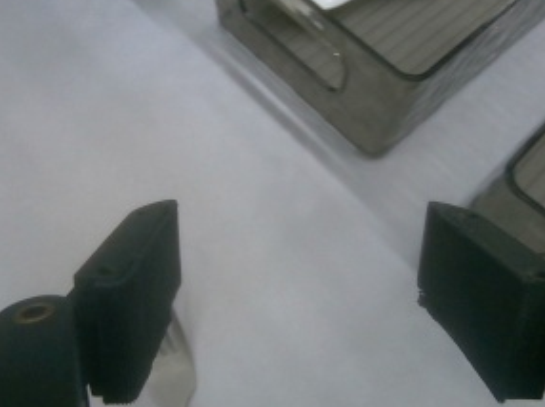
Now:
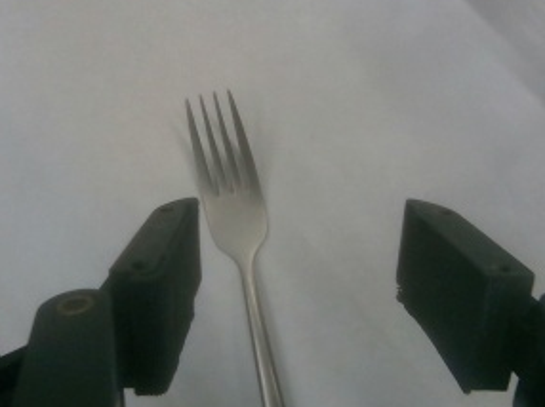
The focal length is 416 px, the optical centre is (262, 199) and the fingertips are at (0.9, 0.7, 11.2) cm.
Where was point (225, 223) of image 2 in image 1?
[160, 381]
